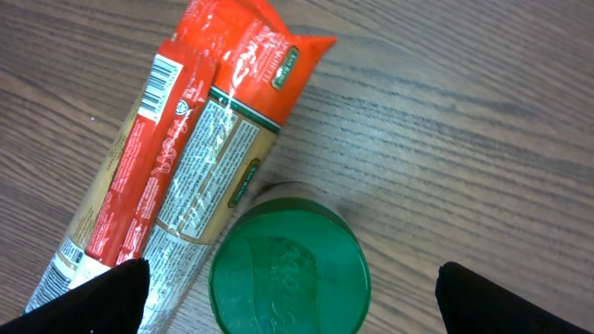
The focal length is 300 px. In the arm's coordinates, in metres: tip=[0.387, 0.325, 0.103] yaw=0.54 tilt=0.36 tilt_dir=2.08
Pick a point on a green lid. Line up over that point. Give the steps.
Green lid: at (291, 283)
Spot straight below the gripper: (293, 253)
Offset right in the picture ≈ -0.001 m
Offset up in the picture ≈ -0.011 m
Picture right, in the arm's axes = (cos(yaw), sin(yaw)) = (cos(0.54), sin(0.54)) = (0.858, 0.514)
Picture up, in the arm's axes = (-sin(yaw), cos(yaw)) = (-0.514, 0.858)
Move = offset right * picture right + offset up * picture up = -0.001 * (0.858, 0.514) + (-0.011) * (-0.514, 0.858) = (0.005, -0.010) m
New position = tip + move = (0.387, 0.325) + (0.005, -0.010) = (0.392, 0.315) m
Length of the move = sqrt(0.005^2 + (-0.010)^2) = 0.011 m
Lined up before the move (within 0.02 m)? 0.011 < 0.02, so yes
